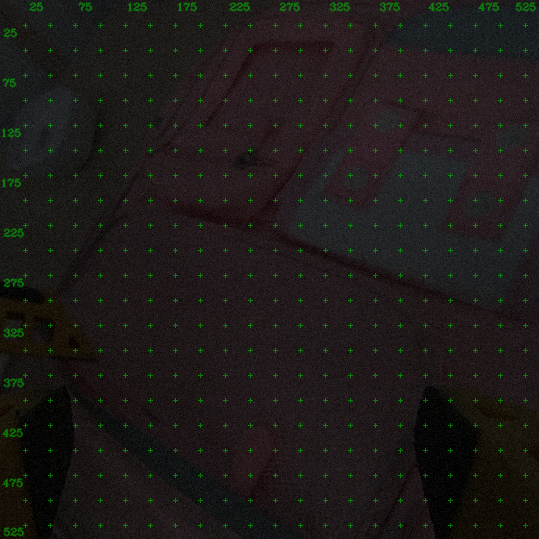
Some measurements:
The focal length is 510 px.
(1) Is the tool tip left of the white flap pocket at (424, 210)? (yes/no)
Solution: Yes.
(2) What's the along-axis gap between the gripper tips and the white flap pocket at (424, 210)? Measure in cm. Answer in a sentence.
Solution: Ignoring sideways offset, the white flap pocket at (424, 210) is ahead of the fingertips along the tool axis by 12.8 cm.
